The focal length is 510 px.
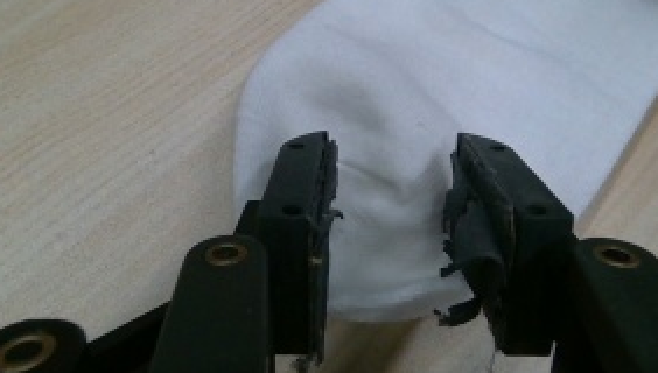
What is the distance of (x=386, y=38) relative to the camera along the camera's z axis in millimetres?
123

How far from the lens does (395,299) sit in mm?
94

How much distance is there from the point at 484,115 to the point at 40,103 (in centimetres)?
10.6

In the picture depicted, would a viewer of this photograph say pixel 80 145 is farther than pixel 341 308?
Yes

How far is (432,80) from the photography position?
4.68 inches

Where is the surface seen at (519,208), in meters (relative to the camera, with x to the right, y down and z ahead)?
(0.027, 0.003, 0.072)

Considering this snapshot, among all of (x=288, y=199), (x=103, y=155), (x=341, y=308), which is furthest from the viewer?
(x=103, y=155)

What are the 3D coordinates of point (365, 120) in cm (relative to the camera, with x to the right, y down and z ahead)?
(0.8, -1.4, 10.5)

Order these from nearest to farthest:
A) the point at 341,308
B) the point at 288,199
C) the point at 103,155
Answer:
1. the point at 288,199
2. the point at 341,308
3. the point at 103,155

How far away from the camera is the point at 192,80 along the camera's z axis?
0.129 meters

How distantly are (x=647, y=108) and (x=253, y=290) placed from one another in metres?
0.130

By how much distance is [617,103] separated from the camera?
0.134 m

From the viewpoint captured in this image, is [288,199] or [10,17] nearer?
[288,199]

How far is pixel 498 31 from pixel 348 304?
3.48 inches

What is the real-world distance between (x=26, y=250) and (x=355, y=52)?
0.273 feet

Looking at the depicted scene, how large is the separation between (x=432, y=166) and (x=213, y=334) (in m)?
0.059

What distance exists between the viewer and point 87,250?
11.1 cm

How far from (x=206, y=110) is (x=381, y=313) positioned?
0.216 feet

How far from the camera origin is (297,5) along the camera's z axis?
0.142 meters

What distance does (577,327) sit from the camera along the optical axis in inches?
2.57

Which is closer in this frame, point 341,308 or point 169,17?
point 341,308

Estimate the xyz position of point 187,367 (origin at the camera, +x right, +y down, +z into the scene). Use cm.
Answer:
(-1.4, 1.8, 5.2)

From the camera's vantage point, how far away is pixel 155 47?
0.132 meters
